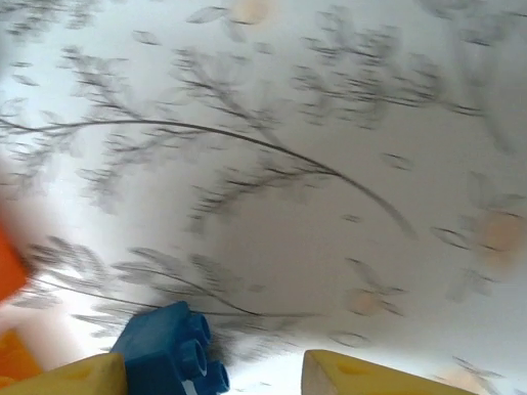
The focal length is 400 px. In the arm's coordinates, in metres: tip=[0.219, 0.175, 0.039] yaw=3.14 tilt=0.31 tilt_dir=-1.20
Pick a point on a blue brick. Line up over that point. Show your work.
Blue brick: pixel (170, 392)
Going straight down, the gripper lands at: (224, 318)
Gap right in the image ~ -0.011 m
Gap up in the image ~ -0.007 m
Image right, in the arm's axes = (cos(yaw), sin(yaw)) = (cos(3.14), sin(3.14)) = (-1.000, 0.002)
Image up, in the arm's axes = (-sin(yaw), cos(yaw)) = (-0.002, -1.000)
Move = gap right * image right + gap up * image up = -0.011 * (-1.000, 0.002) + (-0.007) * (-0.002, -1.000) = (0.011, 0.007) m
Target = tip + move = (0.219, 0.175) + (0.011, 0.007) = (0.230, 0.182) m
Distance to move = sqrt(0.011**2 + 0.007**2) = 0.013 m
Already lined up (within 0.02 m)? 0.013 < 0.02, so yes
